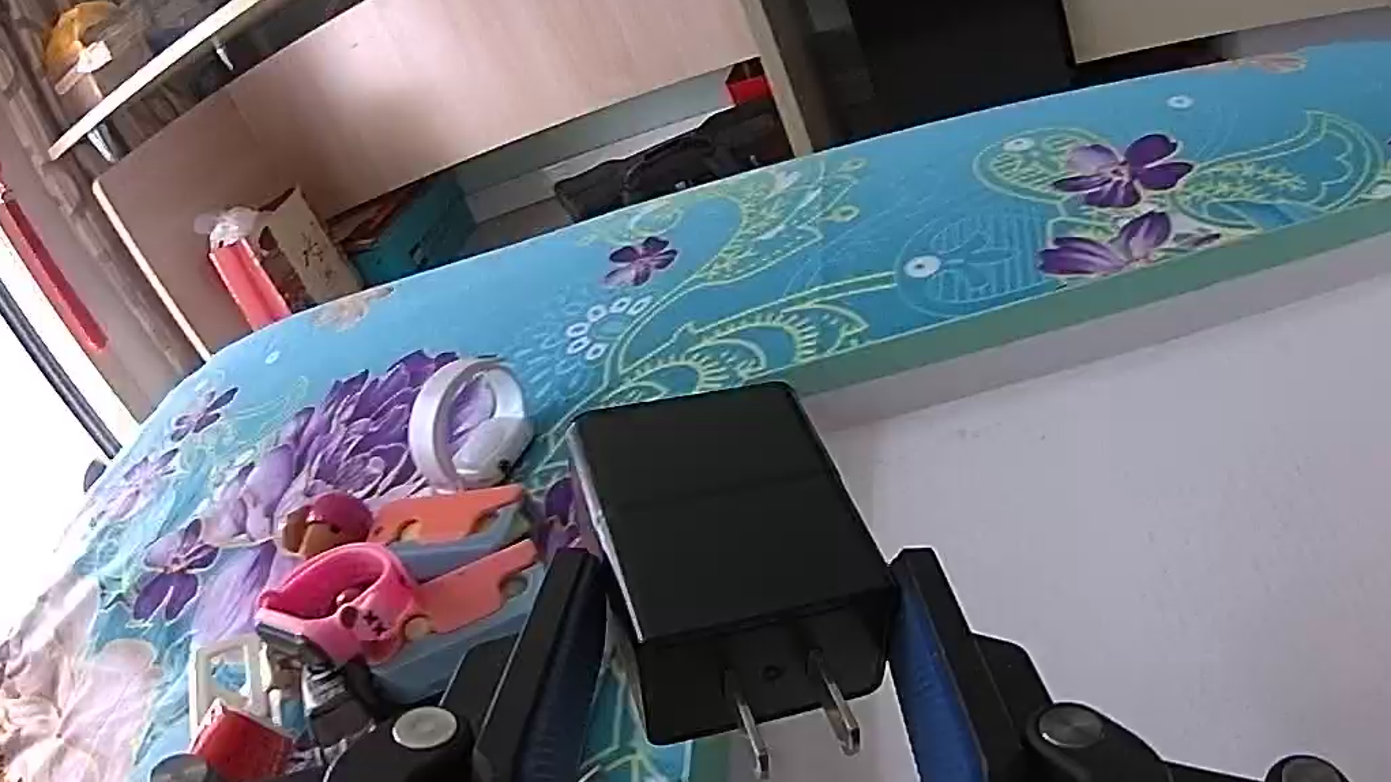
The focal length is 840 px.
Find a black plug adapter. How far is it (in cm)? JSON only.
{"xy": [728, 552], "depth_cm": 11.6}
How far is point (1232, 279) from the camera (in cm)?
24.9
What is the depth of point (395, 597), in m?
0.25
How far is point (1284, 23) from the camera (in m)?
1.12
